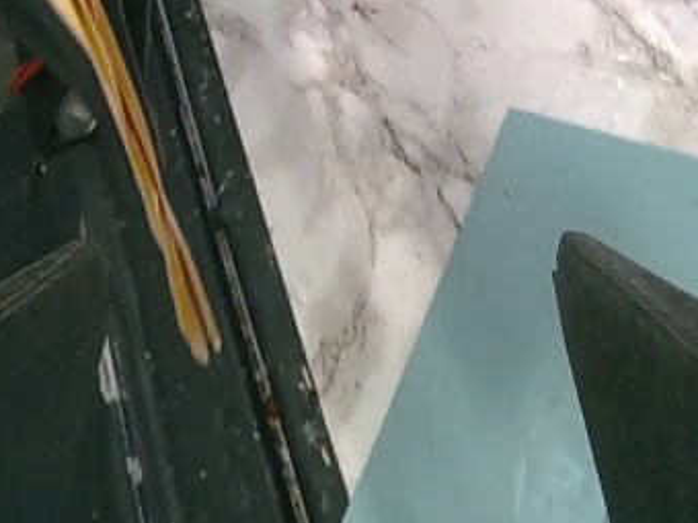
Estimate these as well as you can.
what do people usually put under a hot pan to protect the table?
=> a trivet
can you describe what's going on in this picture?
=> a flat, pale blue-green sheet-like item lies on a white marble-patterned surface, with dark gripper fingers poking in from the left and right. on the left there's a dark, scuffed box or case edge with some yellowish strips hanging over it. a bit of red shows near the left edge too.
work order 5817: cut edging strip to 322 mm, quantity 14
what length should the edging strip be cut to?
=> the edging strip should be cut to 322 mm.
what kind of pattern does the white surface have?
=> it has a marble look, with grey and brownish veins running through it.
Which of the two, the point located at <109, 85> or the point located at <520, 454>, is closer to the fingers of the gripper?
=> The point located at <109, 85> — that one's closer.
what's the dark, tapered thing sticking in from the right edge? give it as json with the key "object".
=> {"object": "gripper finger"}
